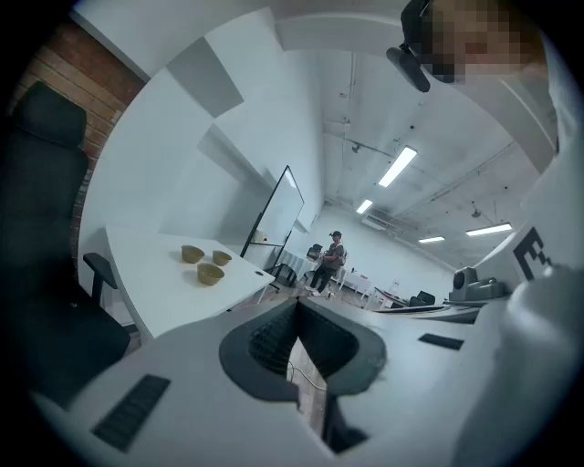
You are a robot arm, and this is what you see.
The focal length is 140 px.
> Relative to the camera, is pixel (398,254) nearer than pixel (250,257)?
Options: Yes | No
No
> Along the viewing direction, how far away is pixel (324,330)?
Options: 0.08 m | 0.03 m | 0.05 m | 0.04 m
0.08 m
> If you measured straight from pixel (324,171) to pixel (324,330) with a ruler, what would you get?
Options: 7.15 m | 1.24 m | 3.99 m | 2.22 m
3.99 m
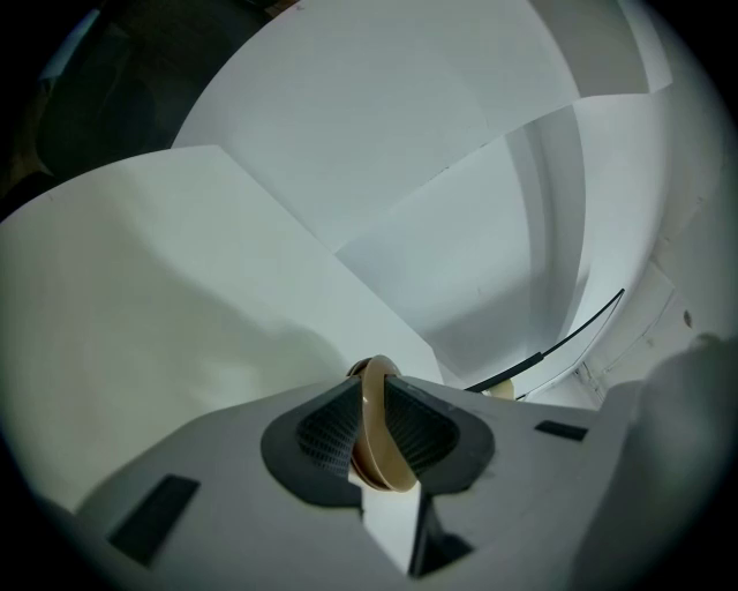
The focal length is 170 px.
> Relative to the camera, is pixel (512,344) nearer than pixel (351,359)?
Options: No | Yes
No
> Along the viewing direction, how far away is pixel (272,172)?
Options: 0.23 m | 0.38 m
0.23 m
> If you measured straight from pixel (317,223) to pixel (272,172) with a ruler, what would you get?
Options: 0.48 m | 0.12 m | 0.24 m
0.12 m
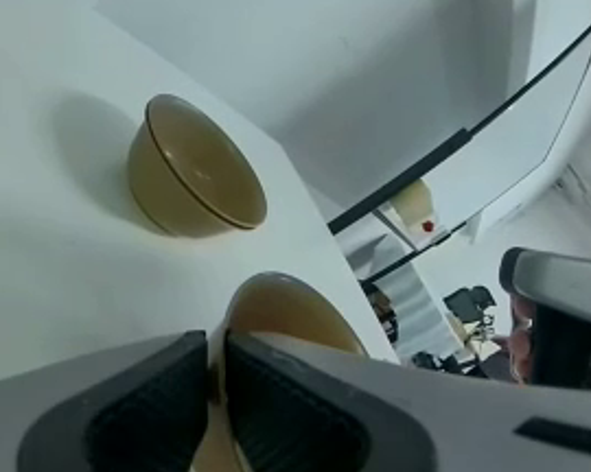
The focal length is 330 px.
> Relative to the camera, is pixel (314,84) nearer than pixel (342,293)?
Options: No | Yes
No
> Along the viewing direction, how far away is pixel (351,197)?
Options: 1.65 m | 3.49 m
1.65 m
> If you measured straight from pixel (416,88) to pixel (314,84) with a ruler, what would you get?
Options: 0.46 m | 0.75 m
0.46 m
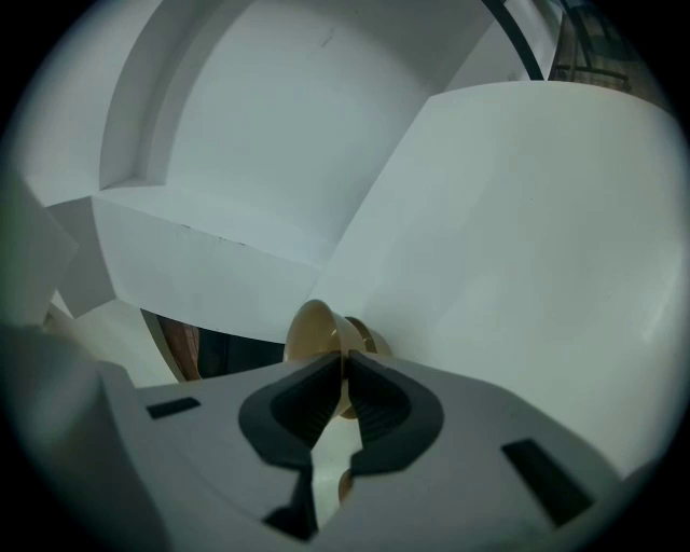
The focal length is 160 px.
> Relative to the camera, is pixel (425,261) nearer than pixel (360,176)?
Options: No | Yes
Yes
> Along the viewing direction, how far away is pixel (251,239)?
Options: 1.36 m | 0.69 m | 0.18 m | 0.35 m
0.35 m
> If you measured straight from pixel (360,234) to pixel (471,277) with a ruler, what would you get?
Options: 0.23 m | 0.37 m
0.23 m
